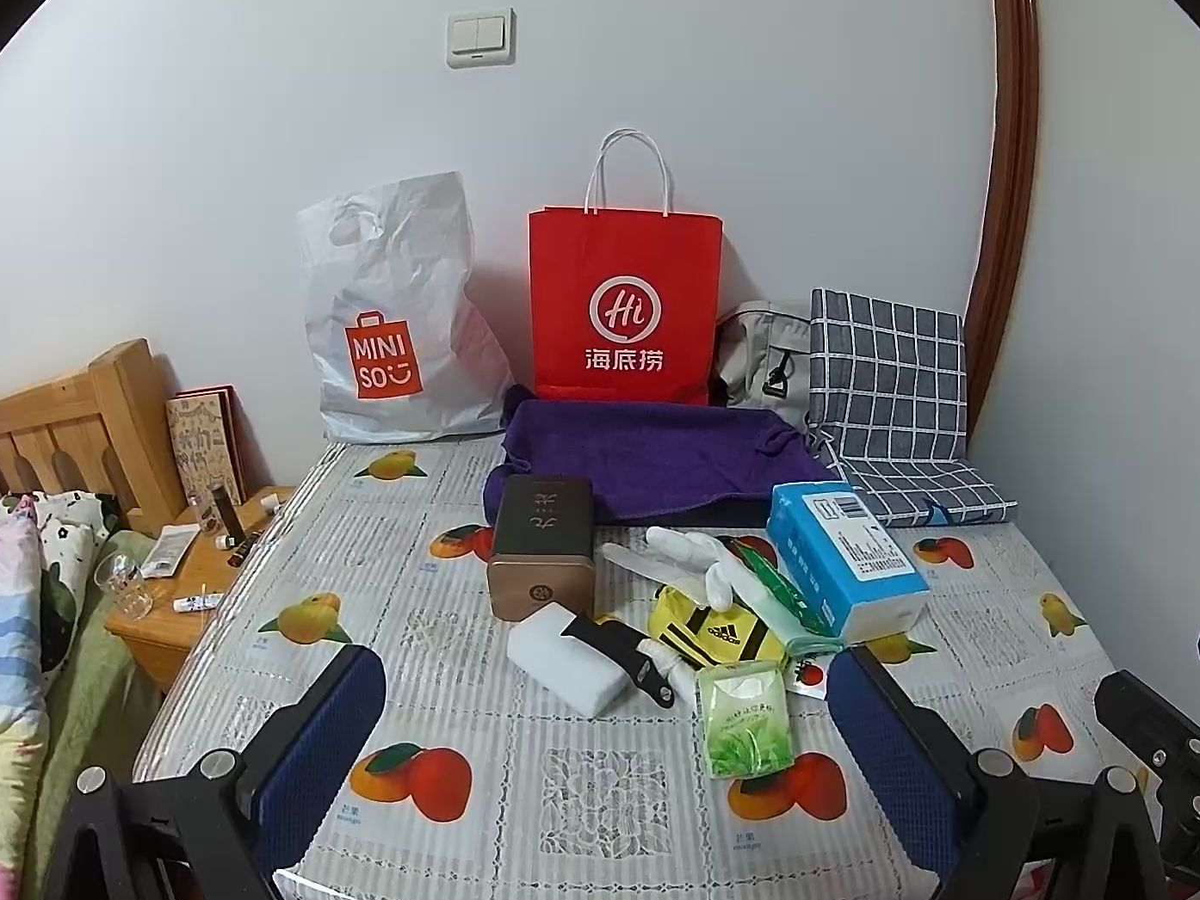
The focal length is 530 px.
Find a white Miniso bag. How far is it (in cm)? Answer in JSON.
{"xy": [408, 360], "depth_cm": 54.5}
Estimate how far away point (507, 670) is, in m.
0.372
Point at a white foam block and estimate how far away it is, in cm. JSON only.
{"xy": [584, 680], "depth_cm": 33.5}
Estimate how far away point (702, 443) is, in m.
0.651
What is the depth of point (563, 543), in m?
0.401
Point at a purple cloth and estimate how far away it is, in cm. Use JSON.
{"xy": [657, 462], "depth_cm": 61.4}
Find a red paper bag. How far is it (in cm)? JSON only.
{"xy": [623, 287], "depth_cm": 59.4}
